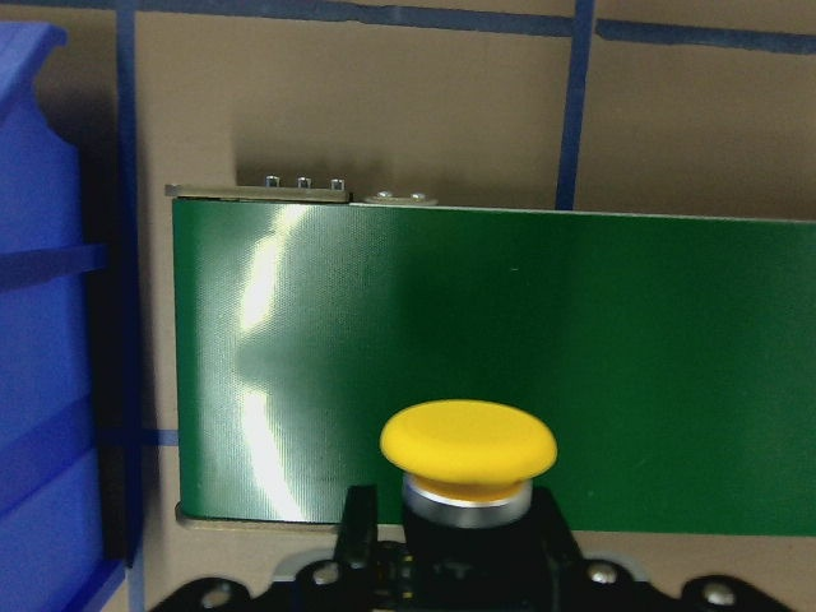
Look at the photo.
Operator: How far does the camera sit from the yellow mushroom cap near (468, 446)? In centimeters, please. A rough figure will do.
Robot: around 14 centimeters
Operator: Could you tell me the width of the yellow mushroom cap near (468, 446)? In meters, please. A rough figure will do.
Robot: around 0.04 meters
